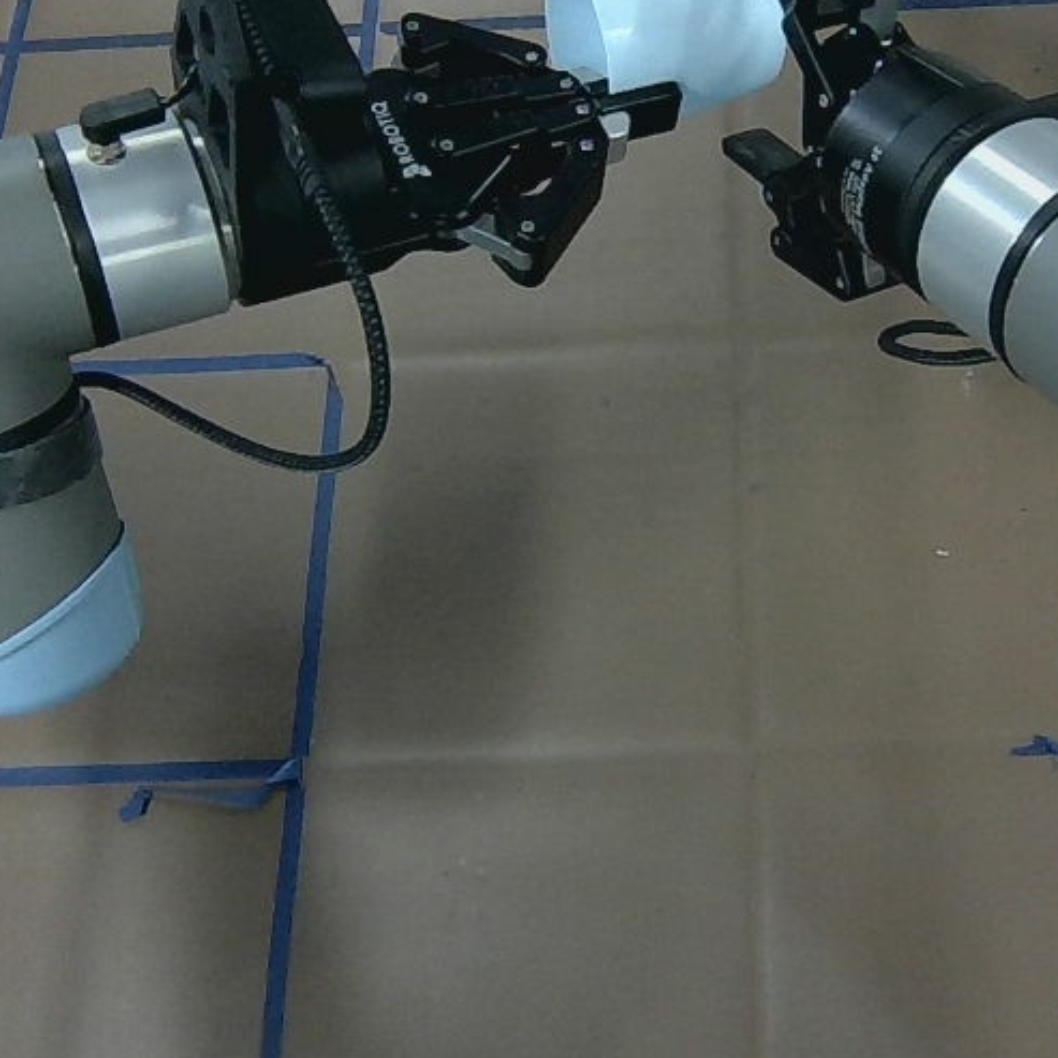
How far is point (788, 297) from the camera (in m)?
0.899
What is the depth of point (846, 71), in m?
0.544
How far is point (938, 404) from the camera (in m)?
0.863
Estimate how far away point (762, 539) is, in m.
0.834
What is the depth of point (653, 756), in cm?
79.1
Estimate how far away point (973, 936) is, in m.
0.744
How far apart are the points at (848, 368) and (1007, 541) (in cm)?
13.5
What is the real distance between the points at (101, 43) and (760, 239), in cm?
46.6
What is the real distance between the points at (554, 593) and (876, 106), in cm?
41.1
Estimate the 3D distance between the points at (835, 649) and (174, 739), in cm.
35.8
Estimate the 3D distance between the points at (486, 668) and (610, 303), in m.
0.228
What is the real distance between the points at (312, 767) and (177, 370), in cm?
25.8
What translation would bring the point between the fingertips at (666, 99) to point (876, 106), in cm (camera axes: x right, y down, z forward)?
7.4, 1.9, -9.4
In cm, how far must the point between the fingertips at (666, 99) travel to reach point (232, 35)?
19.1
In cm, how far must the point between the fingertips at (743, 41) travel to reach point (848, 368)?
28.6
